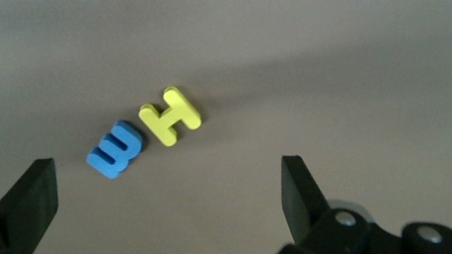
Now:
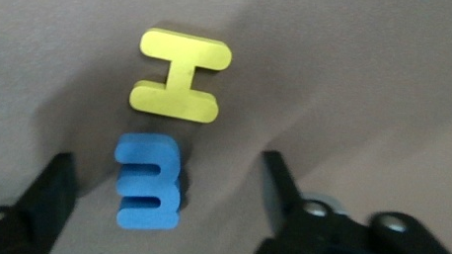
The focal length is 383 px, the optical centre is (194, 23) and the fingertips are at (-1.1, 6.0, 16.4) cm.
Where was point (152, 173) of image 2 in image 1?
[121, 148]
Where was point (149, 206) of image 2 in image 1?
[108, 161]
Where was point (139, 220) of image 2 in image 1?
[97, 164]
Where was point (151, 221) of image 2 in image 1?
[103, 169]
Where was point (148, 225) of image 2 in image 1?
[100, 169]
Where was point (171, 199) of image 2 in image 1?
[121, 165]
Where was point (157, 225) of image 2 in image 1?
[104, 172]
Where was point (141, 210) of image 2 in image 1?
[103, 160]
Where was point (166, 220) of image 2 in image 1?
[110, 173]
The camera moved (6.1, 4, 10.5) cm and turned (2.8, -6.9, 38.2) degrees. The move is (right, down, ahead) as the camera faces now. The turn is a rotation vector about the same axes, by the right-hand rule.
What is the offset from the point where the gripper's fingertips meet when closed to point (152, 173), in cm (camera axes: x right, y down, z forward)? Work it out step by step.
In image 1: (121, 148)
Lens distortion: small
Corrected for the turn = (121, 148) rotated by (-2.8, 6.9, -38.2) degrees = (264, 171)
Shift in x = 264 − 152 = 112 px
Pixels from centre = 264 − 194 = 70 px
Depth = (focal length × move right − pixels from centre × move ahead) / shift = (383 × 6.1 − 70 × 10.5) / 112 = (2336.3 − 735) / 112 = 1601.3 / 112 = 14.3 cm
Right of the camera = (x − centre x) × depth / focal length = (152 − 194) × 14.3 / 383 = -1.6 cm
Down from the camera = (y − centre y) × depth / focal length = (173 − 23) × 14.3 / 383 = 5.6 cm
Offset = (right, down, depth) − fingertips = (-1.6, 5.6, 14.3) − (-1.1, 6.0, 16.4) = (-0.5, -0.4, -2.1) cm
If I closed now, would that point be between the fingertips? yes
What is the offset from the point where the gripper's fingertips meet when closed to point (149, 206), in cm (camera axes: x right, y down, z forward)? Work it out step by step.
In image 1: (108, 161)
Lens distortion: small
Corrected for the turn = (108, 161) rotated by (-2.8, 6.9, -38.2) degrees = (261, 190)
Shift in x = 261 − 149 = 112 px
Pixels from centre = 261 − 194 = 67 px
Depth = (focal length × move right − pixels from centre × move ahead) / shift = (383 × 6.1 − 67 × 10.5) / 112 = (2336.3 − 703.5) / 112 = 1632.8 / 112 = 14.6 cm
Right of the camera = (x − centre x) × depth / focal length = (149 − 194) × 14.6 / 383 = -1.7 cm
Down from the camera = (y − centre y) × depth / focal length = (206 − 23) × 14.6 / 383 = 7.0 cm
Offset = (right, down, depth) − fingertips = (-1.7, 7.0, 14.6) − (-1.1, 6.0, 16.4) = (-0.6, 1.0, -1.8) cm
If I closed now, would that point be between the fingertips? yes
